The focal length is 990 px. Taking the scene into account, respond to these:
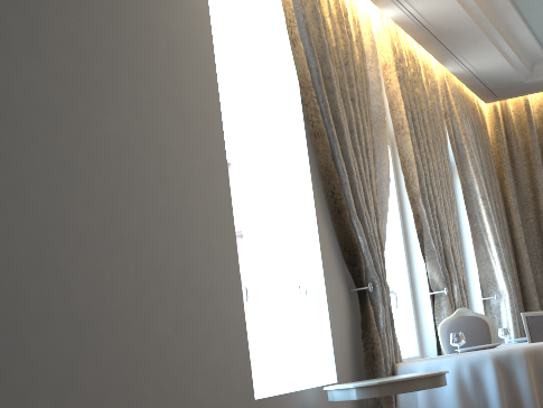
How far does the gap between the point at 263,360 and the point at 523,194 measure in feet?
22.6

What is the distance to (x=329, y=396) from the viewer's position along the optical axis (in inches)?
257

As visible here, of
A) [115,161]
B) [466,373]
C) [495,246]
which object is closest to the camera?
[115,161]

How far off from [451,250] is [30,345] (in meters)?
6.53

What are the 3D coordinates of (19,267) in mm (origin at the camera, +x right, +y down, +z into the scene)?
(-1020, 258, 4206)

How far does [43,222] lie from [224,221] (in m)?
1.72

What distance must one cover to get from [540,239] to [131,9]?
352 inches

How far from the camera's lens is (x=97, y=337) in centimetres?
461

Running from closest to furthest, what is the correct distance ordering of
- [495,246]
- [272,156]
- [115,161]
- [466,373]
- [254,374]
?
[115,161] < [466,373] < [272,156] < [495,246] < [254,374]

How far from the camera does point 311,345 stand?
727 centimetres

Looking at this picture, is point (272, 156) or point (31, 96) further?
point (272, 156)

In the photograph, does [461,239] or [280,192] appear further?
[461,239]

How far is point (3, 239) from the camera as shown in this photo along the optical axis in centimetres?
415

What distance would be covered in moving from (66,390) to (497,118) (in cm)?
998

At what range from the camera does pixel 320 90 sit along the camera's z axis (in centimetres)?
750

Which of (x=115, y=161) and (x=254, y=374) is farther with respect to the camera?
(x=254, y=374)

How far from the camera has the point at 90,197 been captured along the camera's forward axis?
4751 mm

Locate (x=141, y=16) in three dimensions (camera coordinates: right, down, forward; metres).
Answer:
(-0.70, -1.02, 5.50)

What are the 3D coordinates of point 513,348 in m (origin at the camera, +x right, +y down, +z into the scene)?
(1.77, 1.06, 7.15)

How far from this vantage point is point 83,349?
4495mm

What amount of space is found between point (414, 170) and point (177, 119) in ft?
14.1

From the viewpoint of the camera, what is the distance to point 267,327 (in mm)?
7431

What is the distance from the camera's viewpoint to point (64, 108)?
469cm
